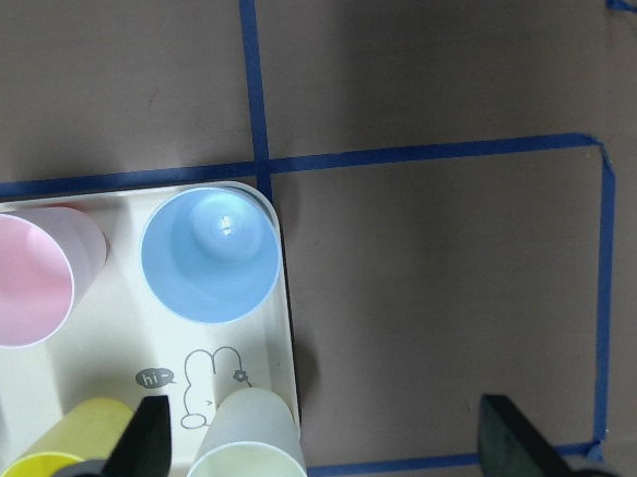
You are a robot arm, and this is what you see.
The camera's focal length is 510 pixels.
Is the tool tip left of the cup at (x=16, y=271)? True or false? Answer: False.
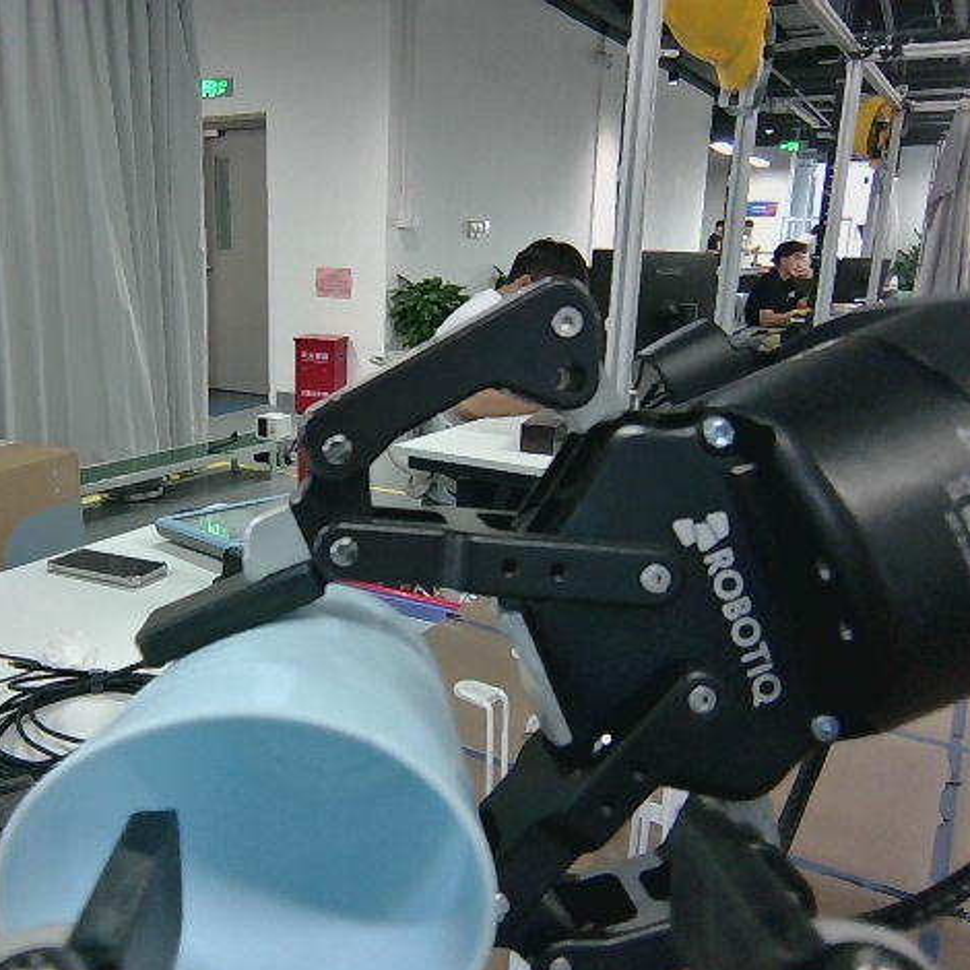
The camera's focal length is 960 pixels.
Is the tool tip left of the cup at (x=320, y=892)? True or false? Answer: False.
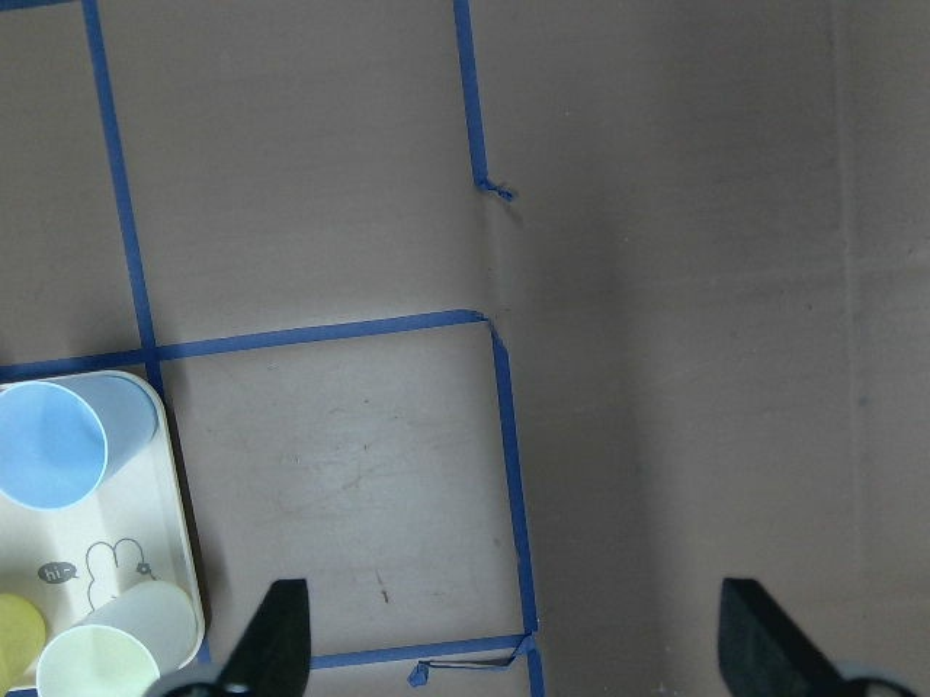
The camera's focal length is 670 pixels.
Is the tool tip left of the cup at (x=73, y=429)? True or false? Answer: False.
